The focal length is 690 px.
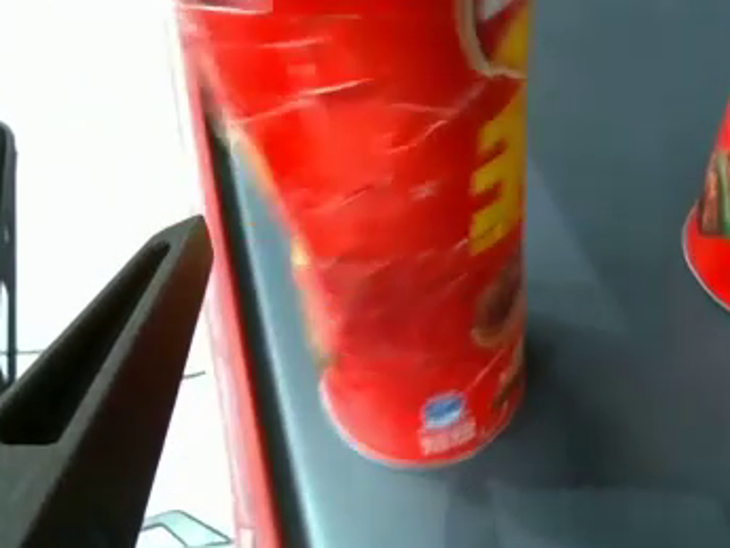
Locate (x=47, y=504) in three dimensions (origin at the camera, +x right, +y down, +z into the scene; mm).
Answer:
(-33, 24, 76)

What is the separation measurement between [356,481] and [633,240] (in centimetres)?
12.9

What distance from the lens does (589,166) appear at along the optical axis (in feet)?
0.861

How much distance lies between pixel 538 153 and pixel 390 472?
0.136 m

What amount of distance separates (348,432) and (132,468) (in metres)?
0.122

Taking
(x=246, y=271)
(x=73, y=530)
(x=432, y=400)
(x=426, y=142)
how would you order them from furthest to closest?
1. (x=246, y=271)
2. (x=432, y=400)
3. (x=426, y=142)
4. (x=73, y=530)

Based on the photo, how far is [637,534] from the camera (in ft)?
0.647

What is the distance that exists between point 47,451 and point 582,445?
171 mm

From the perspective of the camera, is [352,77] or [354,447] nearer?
[352,77]

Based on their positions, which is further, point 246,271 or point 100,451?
point 246,271

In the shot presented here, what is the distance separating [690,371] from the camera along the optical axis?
0.721ft

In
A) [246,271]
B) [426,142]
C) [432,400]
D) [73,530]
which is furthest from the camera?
[246,271]

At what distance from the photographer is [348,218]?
0.128 m

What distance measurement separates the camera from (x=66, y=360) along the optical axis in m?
0.097

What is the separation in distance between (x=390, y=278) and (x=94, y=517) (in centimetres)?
7.2

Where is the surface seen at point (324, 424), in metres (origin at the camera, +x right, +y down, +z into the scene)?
(-0.012, 0.048, 0.226)

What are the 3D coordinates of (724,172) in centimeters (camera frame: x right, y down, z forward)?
(11.4, -3.2, 21.0)

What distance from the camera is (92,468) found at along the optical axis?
8.6cm

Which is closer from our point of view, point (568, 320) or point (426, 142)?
point (426, 142)

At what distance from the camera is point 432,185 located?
123 millimetres

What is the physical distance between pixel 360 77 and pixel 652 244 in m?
0.176

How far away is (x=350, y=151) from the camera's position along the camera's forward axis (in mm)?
115

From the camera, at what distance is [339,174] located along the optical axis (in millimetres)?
119
